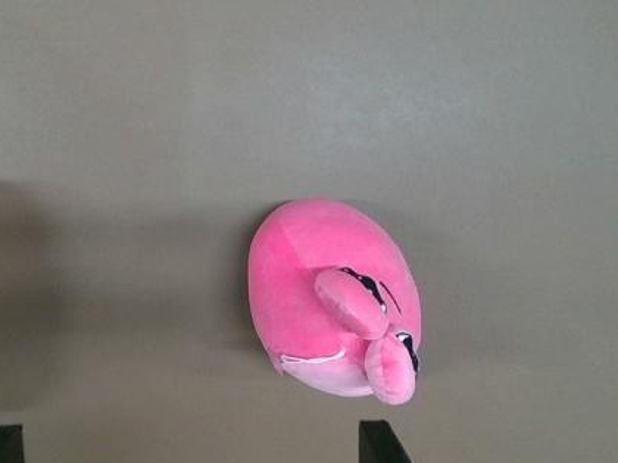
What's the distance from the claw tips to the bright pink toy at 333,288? about 25.7 centimeters
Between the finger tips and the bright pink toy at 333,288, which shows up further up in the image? the bright pink toy at 333,288
